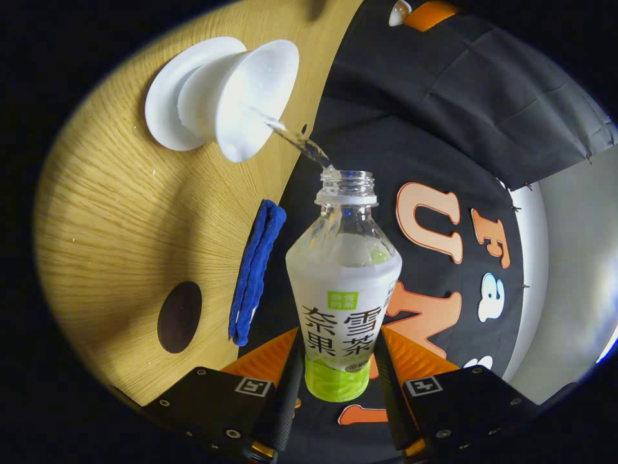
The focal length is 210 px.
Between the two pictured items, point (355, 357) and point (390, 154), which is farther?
point (390, 154)

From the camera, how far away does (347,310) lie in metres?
0.081

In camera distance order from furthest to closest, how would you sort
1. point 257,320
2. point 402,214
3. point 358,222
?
point 402,214, point 257,320, point 358,222

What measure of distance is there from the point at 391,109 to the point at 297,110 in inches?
21.02

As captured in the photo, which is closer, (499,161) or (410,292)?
(410,292)

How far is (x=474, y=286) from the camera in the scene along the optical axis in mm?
583

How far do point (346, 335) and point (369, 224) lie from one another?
0.062 metres

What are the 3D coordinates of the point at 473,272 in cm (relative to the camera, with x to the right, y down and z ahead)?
(64.0, 17.9, 60.5)

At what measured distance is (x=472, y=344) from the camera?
0.494m

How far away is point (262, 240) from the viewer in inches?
15.11

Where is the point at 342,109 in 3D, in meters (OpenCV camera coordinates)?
(0.121, -0.588, 0.717)

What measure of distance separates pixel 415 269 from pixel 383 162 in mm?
453

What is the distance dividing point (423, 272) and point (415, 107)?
2.444ft

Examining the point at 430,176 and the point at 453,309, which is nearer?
the point at 453,309

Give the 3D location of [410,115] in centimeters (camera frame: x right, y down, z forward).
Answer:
(41.8, -58.7, 68.4)

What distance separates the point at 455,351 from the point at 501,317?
1.308ft

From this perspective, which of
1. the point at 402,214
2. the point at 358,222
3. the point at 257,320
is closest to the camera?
the point at 358,222

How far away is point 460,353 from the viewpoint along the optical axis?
47.5cm

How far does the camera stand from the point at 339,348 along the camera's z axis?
9.3 cm

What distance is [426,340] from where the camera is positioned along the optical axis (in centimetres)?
48.2

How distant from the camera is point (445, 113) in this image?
601mm

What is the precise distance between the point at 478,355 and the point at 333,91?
1391 mm

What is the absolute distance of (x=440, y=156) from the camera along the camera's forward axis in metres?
0.763
